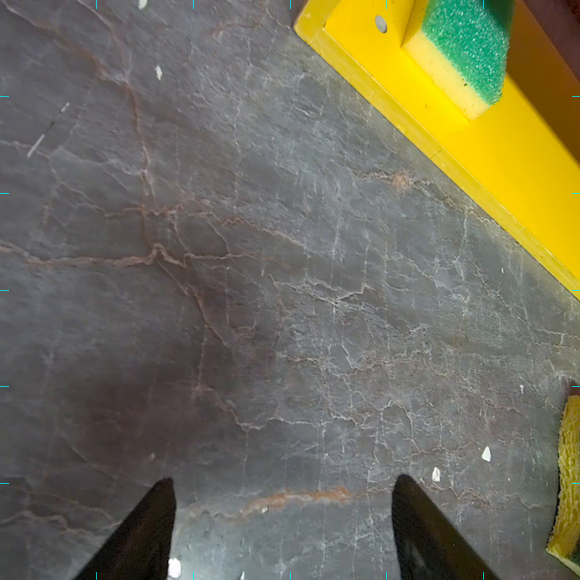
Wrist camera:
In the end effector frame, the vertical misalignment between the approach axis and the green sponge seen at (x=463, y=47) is 0.122 meters up.
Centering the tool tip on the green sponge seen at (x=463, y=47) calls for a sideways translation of 0.109 meters to the right.
